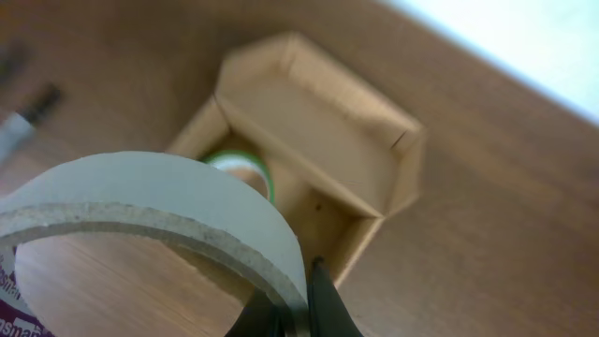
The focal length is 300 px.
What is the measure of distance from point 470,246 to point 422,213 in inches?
2.81

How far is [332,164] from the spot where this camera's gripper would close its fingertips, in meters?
0.204

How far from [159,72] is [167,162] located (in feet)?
1.177

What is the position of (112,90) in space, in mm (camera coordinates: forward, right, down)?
(377, -230, -96)

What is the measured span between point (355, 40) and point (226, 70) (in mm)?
206

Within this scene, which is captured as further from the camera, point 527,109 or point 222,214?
point 527,109

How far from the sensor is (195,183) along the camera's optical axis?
0.238 feet

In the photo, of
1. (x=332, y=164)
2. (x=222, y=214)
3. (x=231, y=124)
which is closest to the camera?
(x=222, y=214)

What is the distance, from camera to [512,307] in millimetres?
366

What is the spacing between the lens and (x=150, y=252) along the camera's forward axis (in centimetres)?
35.0

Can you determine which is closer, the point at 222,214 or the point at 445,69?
the point at 222,214

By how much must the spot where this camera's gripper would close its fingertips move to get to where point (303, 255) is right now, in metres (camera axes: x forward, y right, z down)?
(0.266, 0.008, 0.069)

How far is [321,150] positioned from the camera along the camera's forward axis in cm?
30.0

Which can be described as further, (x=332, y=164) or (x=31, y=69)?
(x=31, y=69)

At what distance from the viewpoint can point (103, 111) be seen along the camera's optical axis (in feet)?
1.220

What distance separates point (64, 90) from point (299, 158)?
0.318 metres

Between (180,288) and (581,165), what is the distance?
1.756ft

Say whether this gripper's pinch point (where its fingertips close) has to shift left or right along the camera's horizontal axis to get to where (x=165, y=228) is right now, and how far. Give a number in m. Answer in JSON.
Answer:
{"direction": "left", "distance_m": 0.026}

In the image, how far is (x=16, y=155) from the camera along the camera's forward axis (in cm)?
35.7

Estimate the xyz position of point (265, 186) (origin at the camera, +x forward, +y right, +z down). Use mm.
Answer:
(346, -36, 22)

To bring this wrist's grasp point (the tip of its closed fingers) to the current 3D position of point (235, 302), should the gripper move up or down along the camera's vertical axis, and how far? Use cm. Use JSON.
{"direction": "down", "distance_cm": 12.1}

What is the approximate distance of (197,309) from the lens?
34.4 cm

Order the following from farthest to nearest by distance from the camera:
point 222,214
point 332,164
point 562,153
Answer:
point 562,153 > point 332,164 > point 222,214

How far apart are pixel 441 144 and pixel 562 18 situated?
0.176 m

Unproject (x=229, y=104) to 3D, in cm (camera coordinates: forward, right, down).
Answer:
(28.4, -6.3, -5.9)

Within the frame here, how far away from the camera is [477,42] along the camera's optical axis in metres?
0.404

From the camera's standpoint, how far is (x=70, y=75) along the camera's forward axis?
1.235 feet
